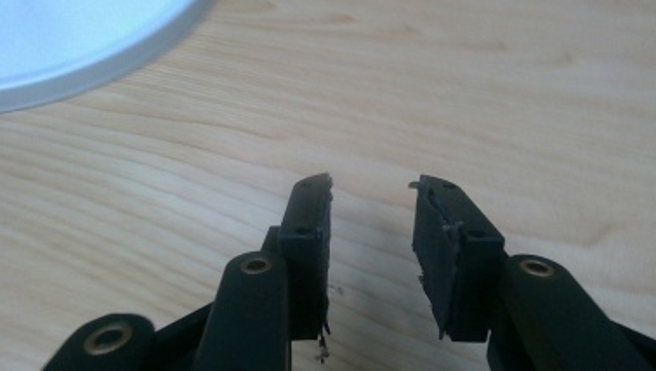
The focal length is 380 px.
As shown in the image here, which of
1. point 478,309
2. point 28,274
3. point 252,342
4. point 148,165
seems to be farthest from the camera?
point 148,165

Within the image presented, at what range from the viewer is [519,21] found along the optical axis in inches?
8.18

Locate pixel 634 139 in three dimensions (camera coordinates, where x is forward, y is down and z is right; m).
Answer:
(0.158, -0.020, 0.131)

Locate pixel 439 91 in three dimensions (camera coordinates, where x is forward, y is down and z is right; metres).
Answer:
(0.179, -0.045, 0.053)

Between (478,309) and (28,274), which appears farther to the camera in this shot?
(28,274)

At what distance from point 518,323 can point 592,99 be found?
0.16 m

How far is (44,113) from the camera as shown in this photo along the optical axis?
182 millimetres

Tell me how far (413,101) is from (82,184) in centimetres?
14.8

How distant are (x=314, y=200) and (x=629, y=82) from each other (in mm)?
181

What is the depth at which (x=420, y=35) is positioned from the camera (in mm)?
204

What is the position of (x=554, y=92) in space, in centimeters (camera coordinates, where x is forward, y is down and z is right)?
(17.6, -4.4, 10.7)

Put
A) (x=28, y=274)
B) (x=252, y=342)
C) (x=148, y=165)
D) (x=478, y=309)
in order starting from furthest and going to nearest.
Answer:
(x=148, y=165) > (x=28, y=274) > (x=478, y=309) > (x=252, y=342)

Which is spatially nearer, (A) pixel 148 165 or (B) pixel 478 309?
(B) pixel 478 309

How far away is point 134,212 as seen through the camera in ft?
0.49

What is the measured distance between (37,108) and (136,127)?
55mm

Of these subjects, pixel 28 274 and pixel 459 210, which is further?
pixel 28 274

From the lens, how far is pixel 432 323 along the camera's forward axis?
119mm

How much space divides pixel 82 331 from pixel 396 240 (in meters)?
0.10

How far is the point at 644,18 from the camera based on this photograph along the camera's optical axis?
0.20 m

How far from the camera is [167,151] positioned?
165 millimetres

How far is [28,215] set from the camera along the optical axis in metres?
0.15

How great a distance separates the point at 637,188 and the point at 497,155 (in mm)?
54

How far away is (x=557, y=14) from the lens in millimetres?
210
